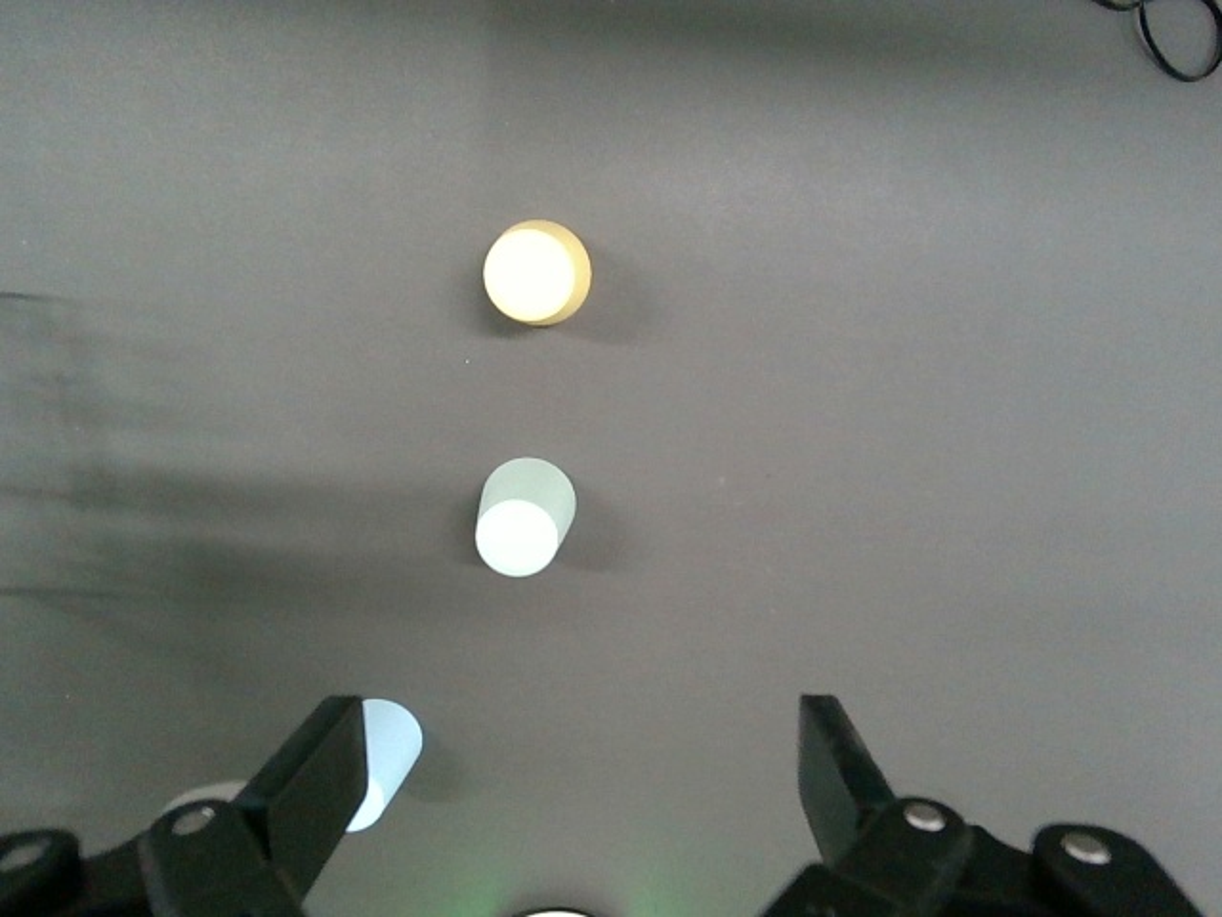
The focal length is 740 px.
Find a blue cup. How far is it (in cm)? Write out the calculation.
Location: (388, 755)
Opposite edges: (381, 815), (395, 703)
Size in pixels = sqrt((395 - 381)^2 + (815 - 703)^2) = 113 px
Physical size ≈ 9.5 cm
Depth = focal length * physical size / size in pixels = 740 * 9.5 / 113 = 62.2 cm
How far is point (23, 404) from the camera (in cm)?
56.6
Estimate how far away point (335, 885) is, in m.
0.68
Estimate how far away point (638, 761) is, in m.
0.65
